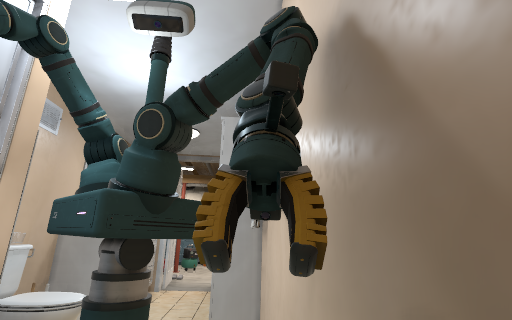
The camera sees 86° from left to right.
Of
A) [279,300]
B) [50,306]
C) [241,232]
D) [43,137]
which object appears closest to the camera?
[279,300]

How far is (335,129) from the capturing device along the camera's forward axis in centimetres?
54.2

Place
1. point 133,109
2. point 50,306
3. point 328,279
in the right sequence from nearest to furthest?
1. point 328,279
2. point 50,306
3. point 133,109

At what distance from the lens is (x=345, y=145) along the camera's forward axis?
19.07 inches

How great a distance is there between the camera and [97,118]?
854 mm

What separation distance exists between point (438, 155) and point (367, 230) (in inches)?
6.65

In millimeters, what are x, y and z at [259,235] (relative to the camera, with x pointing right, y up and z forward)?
(28, -603, 2202)

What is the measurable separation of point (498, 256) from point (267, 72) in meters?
0.211

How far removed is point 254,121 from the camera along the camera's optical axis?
0.926 ft

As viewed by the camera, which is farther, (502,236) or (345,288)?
(345,288)

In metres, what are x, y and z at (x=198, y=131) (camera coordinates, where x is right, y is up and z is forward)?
(-0.731, 0.362, 3.502)

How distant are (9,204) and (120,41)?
1.290 meters

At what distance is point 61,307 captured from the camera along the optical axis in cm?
163.8

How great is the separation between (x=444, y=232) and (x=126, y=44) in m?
2.194

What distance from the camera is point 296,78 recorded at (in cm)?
21.5

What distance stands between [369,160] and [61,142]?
9.747ft

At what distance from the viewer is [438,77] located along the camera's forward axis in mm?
257

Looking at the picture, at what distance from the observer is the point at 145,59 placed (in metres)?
2.102

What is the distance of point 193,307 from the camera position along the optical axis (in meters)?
3.263

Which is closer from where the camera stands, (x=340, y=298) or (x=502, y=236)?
(x=502, y=236)

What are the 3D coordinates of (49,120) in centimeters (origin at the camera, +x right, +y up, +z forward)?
(-180.3, 34.5, 240.5)

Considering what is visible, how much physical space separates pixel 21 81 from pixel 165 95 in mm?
1545

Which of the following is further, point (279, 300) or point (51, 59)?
point (279, 300)
